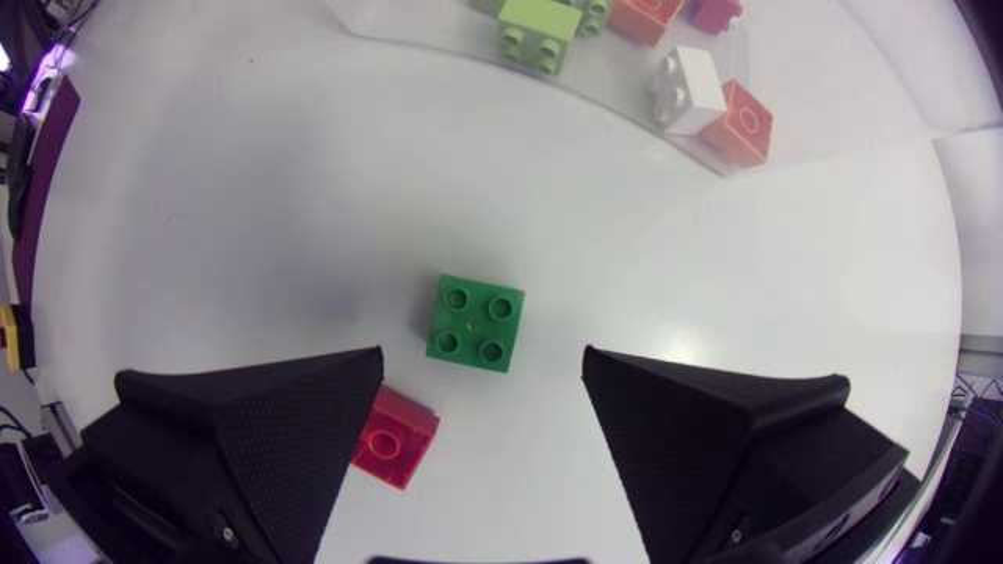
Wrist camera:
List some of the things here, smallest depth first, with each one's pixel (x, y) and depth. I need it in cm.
1. light green toy brick: [536, 35]; 11.7 cm
2. red toy brick: [398, 431]; 12.6 cm
3. dark green toy brick: [475, 325]; 12.7 cm
4. clear plastic container: [611, 69]; 13.6 cm

